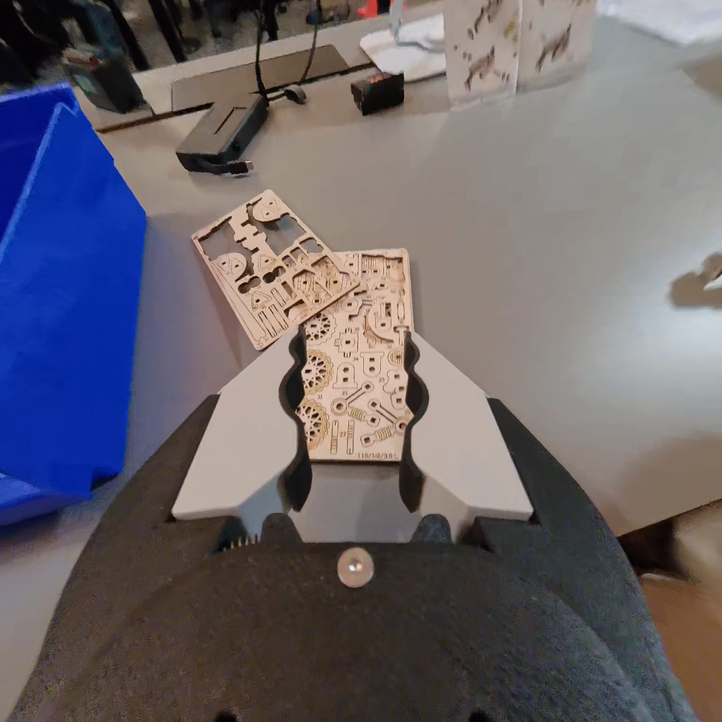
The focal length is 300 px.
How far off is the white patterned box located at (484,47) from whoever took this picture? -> I'd estimate 13.1 in.
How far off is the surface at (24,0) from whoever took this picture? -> I'd estimate 39.9 in.
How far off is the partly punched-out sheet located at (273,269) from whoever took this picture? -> I'd estimate 9.8 in.
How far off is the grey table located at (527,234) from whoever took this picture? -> I'd estimate 10.2 in.
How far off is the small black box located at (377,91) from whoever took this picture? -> I'd estimate 13.9 in.
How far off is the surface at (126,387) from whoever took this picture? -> I'd estimate 8.5 in.
